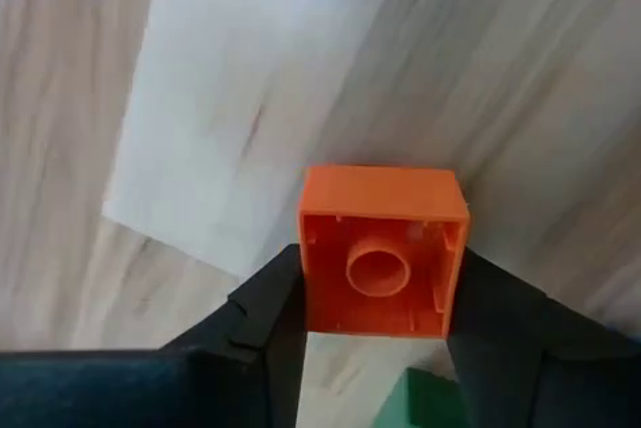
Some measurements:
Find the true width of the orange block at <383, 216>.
It measures about 3.0 centimeters.

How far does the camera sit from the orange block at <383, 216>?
The orange block at <383, 216> sits about 7.9 centimeters away.

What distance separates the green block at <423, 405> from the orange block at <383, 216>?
approx 7.3 centimeters

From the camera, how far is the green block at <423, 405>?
Its depth is about 12.3 centimeters.

